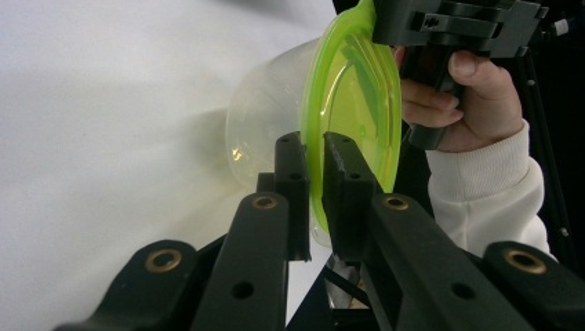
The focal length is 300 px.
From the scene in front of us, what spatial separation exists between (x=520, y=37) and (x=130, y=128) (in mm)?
216

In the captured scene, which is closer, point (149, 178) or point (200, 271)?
point (200, 271)

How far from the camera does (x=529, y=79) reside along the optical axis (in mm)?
932

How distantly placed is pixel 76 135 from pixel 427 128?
226 mm

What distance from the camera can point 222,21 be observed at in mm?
215

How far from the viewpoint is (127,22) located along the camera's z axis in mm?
145

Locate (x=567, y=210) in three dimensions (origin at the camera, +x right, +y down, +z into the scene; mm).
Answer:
(870, 141, 940)

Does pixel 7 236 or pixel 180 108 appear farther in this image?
pixel 180 108

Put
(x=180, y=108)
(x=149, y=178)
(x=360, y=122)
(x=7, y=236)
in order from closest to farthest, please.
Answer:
(x=7, y=236) → (x=149, y=178) → (x=180, y=108) → (x=360, y=122)

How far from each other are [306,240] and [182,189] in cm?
8.4

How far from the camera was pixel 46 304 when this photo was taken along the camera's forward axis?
3.70 inches

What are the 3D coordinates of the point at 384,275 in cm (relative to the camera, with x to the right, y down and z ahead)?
(2.3, 2.7, 7.5)

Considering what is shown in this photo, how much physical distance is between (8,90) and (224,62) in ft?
0.406

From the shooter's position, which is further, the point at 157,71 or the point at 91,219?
the point at 157,71

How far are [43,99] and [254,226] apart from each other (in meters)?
0.098

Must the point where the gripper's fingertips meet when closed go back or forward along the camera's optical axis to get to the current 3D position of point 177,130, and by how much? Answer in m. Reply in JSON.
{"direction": "forward", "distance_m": 0.048}

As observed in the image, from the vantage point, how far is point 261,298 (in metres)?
0.049

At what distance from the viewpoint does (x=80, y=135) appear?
0.377 ft

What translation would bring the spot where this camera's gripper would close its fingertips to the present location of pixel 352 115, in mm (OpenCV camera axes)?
(32, -26, 77)

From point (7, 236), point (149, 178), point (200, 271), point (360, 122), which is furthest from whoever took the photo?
point (360, 122)

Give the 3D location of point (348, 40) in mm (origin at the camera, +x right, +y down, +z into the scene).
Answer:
(28, -63, 150)

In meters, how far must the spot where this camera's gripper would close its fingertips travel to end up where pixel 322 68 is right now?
0.035

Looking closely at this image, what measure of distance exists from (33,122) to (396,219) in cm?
12.2

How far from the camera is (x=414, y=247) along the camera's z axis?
60mm

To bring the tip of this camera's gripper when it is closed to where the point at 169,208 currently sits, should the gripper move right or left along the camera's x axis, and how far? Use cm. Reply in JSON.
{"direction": "left", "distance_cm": 6.3}

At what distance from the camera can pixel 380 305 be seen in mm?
73

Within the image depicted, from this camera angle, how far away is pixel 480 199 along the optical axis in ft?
0.856
